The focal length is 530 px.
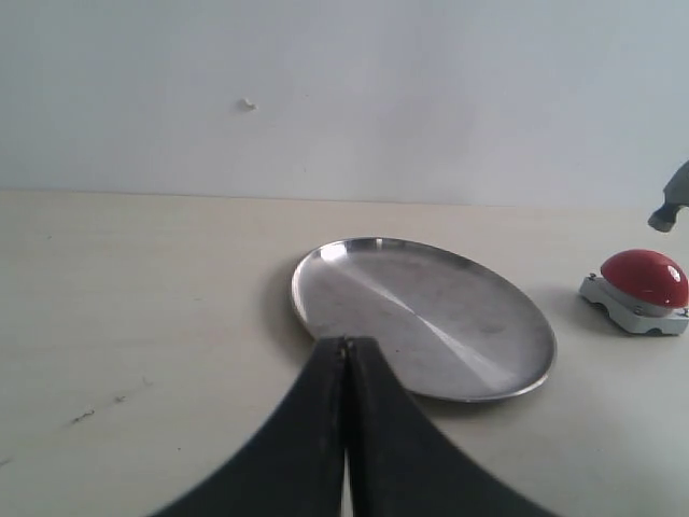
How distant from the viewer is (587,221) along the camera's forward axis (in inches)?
34.12

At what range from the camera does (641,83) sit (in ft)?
2.677

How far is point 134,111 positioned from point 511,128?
0.519 m

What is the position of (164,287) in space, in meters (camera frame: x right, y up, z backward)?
(-0.167, -0.049, -0.496)

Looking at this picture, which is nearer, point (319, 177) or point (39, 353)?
point (39, 353)

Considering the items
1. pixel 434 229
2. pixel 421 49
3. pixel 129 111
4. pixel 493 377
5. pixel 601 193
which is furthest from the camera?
pixel 601 193

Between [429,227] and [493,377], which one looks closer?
[493,377]

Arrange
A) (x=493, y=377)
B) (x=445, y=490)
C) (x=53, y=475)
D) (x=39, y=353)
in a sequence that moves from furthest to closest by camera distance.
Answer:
(x=493, y=377), (x=39, y=353), (x=53, y=475), (x=445, y=490)

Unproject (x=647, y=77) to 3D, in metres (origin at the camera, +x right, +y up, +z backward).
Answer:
(0.463, 0.239, -0.813)

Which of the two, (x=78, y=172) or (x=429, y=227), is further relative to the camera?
(x=429, y=227)

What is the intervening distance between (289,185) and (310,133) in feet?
0.259

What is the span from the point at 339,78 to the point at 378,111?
0.239ft

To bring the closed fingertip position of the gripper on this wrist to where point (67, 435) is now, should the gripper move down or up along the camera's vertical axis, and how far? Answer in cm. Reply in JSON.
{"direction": "down", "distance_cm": 9.5}

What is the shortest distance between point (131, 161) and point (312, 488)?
0.634 m

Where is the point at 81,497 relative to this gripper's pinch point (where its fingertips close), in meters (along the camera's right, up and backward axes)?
(-0.150, -0.117, -0.183)

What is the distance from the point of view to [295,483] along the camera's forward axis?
6.5 centimetres

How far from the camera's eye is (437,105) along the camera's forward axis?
0.725 metres

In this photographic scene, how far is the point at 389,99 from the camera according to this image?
2.289 feet

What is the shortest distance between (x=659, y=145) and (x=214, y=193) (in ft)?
2.416

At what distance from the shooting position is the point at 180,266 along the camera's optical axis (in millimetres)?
531

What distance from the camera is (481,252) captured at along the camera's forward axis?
2.264 feet

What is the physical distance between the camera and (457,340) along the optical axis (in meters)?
0.500

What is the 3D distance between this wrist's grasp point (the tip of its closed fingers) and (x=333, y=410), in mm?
34

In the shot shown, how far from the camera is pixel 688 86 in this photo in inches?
33.44

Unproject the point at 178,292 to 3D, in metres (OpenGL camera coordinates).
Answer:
(-0.152, -0.054, -0.492)

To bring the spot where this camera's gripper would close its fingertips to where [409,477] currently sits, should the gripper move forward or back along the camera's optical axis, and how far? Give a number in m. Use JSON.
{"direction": "back", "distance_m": 0.053}

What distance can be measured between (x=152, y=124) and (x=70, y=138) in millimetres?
89
